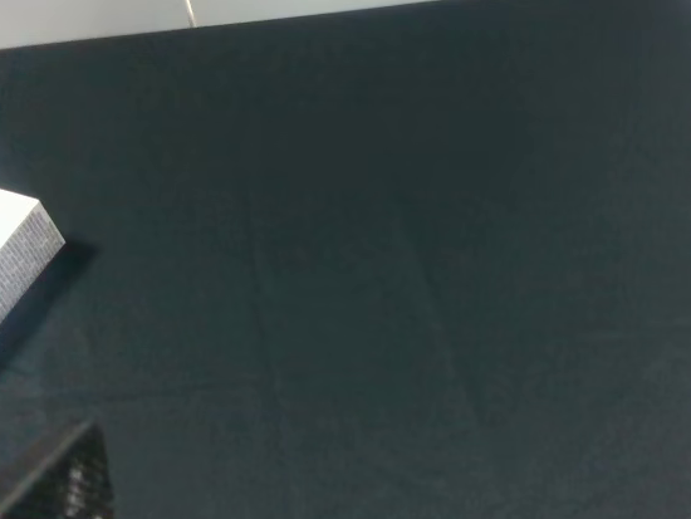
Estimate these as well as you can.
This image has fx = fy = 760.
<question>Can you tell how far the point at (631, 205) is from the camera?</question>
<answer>503 millimeters</answer>
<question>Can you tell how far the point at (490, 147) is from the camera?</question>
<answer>551 millimeters</answer>
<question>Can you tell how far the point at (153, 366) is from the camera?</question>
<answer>440 millimeters</answer>
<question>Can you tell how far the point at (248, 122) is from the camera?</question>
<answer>585 millimeters</answer>
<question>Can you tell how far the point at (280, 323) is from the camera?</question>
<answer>456 millimeters</answer>
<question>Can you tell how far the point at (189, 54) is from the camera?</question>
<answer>651 millimeters</answer>
